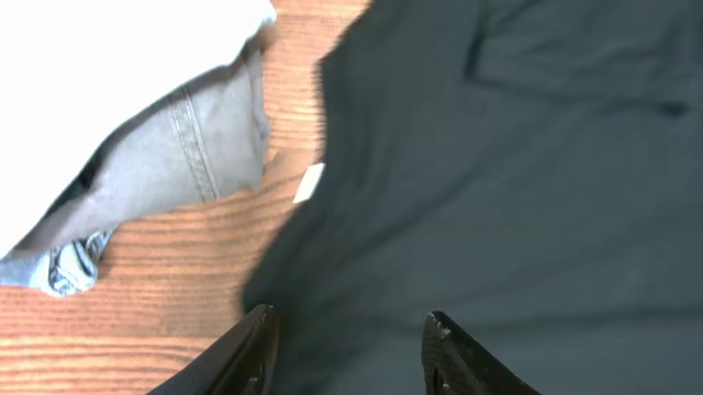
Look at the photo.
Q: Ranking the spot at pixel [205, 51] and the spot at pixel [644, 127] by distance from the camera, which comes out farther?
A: the spot at pixel [644, 127]
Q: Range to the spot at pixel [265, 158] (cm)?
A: 23.2 centimetres
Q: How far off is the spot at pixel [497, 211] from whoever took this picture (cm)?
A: 24.3 centimetres
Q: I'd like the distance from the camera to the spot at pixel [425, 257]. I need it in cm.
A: 24.0 centimetres
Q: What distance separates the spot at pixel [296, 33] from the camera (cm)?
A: 23.4 centimetres
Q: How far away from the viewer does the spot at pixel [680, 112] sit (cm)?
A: 25.2 centimetres
